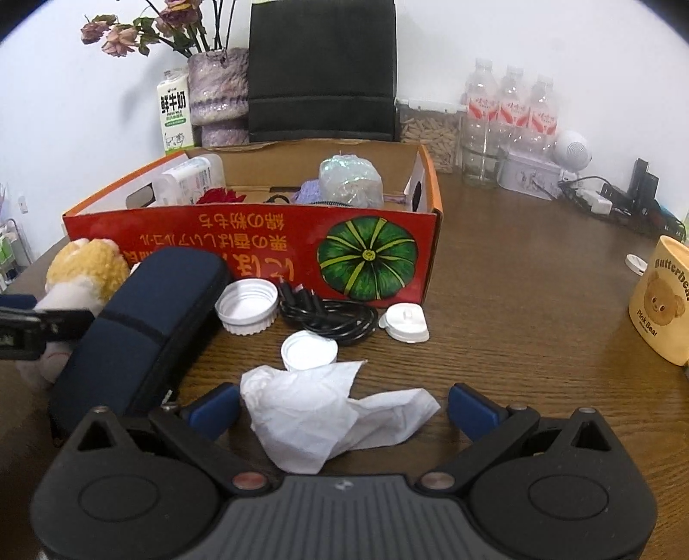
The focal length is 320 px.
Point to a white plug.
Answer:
(405, 323)

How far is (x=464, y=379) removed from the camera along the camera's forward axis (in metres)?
0.167

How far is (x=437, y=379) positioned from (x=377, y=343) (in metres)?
0.042

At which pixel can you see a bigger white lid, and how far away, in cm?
(247, 306), 19.2 cm

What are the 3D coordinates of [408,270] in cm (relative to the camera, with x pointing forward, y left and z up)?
(18.6, -3.7, 2.4)

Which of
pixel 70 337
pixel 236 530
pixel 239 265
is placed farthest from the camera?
pixel 239 265

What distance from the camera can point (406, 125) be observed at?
450mm

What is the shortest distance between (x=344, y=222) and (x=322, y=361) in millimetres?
76

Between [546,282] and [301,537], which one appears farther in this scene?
[546,282]

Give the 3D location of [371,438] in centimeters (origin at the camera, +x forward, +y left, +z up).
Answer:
(13.1, -1.1, -5.5)

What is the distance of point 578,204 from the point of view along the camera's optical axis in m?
0.436

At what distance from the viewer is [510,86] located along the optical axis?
1.364ft

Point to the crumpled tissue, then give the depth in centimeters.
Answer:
(331, 413), 11.2 centimeters

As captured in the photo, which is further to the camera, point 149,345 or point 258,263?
point 258,263

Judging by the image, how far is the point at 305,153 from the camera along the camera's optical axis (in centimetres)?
36.0

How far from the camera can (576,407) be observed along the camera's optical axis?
146 mm

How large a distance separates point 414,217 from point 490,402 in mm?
104

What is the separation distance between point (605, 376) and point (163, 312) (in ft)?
0.901

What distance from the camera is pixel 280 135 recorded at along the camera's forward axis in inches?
19.34

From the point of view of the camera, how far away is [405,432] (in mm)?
135

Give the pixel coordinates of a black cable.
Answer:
(327, 314)

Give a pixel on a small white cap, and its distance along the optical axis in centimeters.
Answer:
[308,351], 17.0 centimeters
